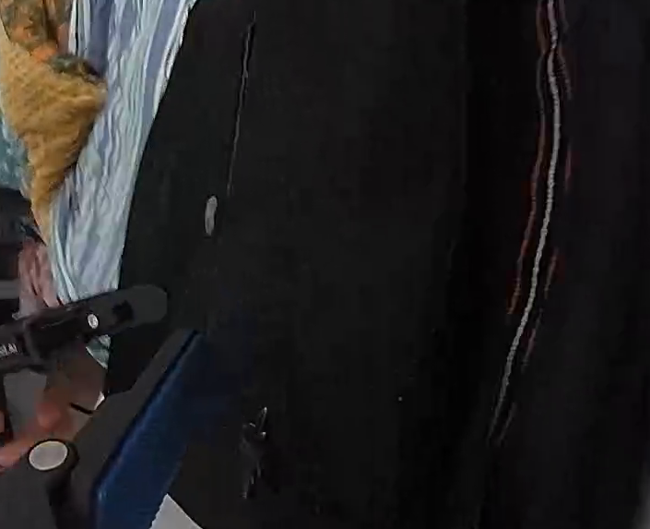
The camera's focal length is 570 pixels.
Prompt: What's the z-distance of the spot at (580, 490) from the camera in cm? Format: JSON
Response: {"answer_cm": 9.3}

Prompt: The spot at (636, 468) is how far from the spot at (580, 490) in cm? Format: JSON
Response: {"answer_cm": 1.3}

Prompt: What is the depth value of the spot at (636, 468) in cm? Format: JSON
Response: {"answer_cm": 9.4}

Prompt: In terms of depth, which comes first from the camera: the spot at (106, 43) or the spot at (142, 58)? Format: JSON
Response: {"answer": "spot at (142, 58)"}

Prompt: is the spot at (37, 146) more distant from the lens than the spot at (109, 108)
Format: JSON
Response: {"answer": true}

